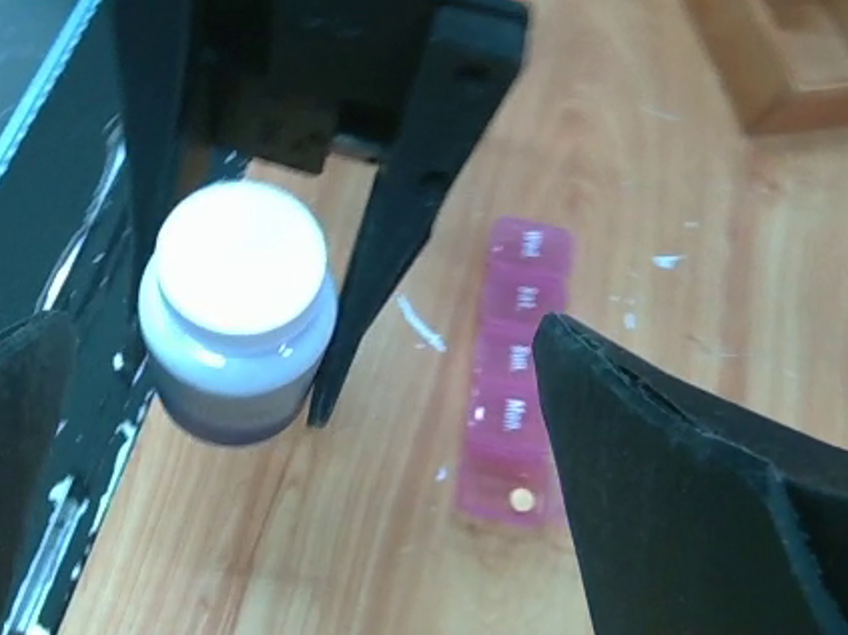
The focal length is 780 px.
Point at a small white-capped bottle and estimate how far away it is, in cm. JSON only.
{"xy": [235, 283], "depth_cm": 17.2}
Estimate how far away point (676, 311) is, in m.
0.396
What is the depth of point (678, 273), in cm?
40.5
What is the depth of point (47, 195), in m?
0.397
